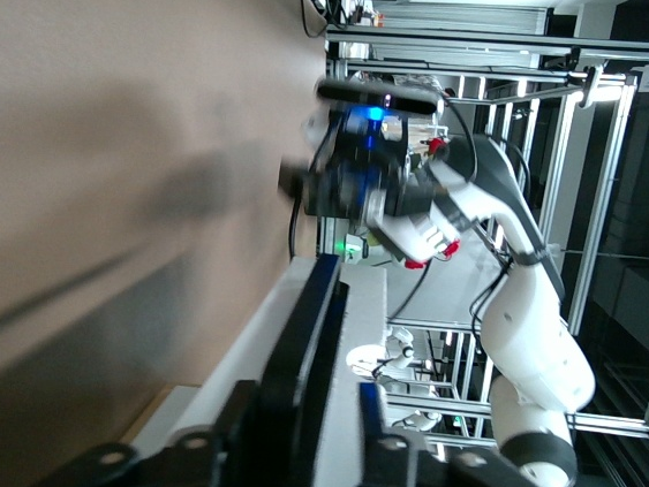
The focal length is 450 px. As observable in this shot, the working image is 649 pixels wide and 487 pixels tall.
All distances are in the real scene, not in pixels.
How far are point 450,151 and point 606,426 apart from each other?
1.435 m

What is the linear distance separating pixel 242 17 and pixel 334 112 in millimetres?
256

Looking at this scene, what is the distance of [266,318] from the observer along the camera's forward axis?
8.82 inches

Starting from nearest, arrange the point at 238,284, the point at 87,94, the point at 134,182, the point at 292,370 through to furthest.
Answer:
the point at 292,370 < the point at 87,94 < the point at 134,182 < the point at 238,284

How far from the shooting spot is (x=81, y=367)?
311mm

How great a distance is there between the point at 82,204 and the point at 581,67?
1.408 meters

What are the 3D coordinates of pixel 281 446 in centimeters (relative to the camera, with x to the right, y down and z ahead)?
(-1.3, 6.2, 13.6)

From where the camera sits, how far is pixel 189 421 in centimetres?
15.6

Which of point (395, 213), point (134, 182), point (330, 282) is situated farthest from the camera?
point (395, 213)

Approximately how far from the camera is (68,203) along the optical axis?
284mm

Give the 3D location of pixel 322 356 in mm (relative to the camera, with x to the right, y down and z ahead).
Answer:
(-1, 48, 189)

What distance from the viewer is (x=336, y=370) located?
0.188 m

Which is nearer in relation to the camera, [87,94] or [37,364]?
[37,364]

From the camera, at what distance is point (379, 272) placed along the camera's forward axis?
0.292m

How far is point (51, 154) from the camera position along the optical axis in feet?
0.869

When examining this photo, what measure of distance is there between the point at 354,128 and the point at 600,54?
116.4 centimetres

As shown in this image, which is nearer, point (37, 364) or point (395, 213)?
point (37, 364)

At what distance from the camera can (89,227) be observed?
0.307 m

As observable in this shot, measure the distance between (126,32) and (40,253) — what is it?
0.572 ft

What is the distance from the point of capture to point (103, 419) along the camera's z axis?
34.3 centimetres

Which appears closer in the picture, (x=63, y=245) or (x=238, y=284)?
(x=63, y=245)

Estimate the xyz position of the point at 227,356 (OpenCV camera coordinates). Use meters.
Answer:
(-0.042, 0.049, 0.194)

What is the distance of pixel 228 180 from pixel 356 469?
47.8 cm
